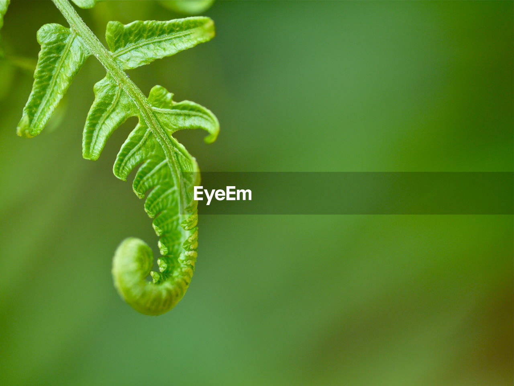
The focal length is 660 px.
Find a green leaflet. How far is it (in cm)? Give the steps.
Location: (51, 75)
Edge pixels: (29, 137), (68, 29)
Size in the image = √((68 − 29)² + (137 − 29)²) = 115 px
Actual size ≈ 1.5 cm
Depth = focal length × actual size / size in the image = 660 × 1.5 / 115 = 8.6 cm
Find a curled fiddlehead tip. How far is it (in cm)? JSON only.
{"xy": [138, 282], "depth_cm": 7.6}
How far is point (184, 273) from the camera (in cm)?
8.1
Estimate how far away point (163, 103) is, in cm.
8.7
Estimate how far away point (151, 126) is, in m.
0.087
